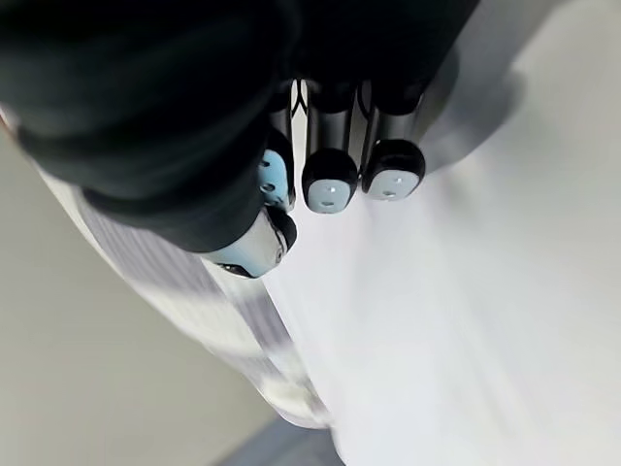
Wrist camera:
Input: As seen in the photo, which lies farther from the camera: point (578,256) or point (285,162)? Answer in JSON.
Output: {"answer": "point (578,256)"}
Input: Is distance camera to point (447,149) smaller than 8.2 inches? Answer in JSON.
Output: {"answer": true}
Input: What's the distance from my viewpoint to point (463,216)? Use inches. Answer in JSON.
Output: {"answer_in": 5.4}
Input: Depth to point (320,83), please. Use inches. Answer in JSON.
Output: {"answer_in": 3.2}
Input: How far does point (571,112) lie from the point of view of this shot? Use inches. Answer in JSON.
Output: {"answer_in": 3.6}
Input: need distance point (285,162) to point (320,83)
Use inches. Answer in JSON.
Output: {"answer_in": 0.9}
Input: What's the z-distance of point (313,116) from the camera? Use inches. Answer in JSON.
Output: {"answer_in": 3.6}
